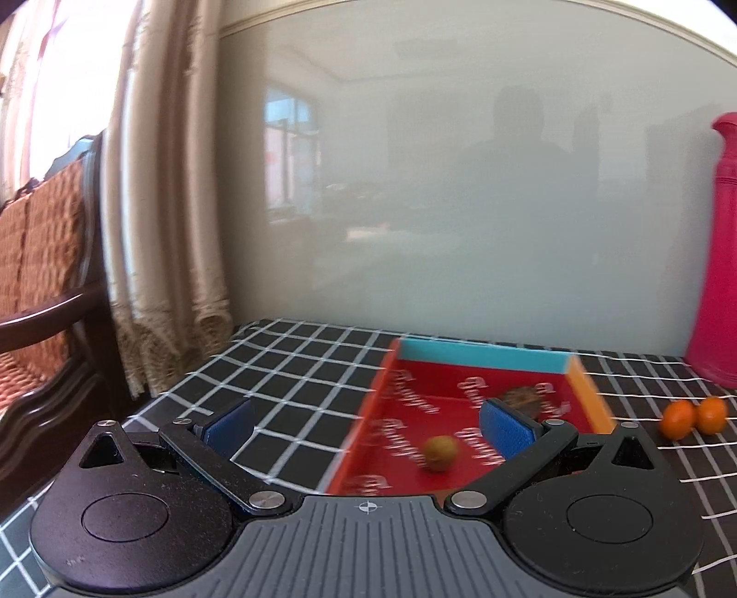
how far away is pixel [627, 301] from the camera in this shot
(in inches) Answer in a sentence. I'd estimate 15.7in.
How far away does pixel [566, 84] sit from the point where this was shot? (in inches) Tell me briefly. Depth: 13.0in.
Is the camera more than 30in away from pixel [634, 313]? no
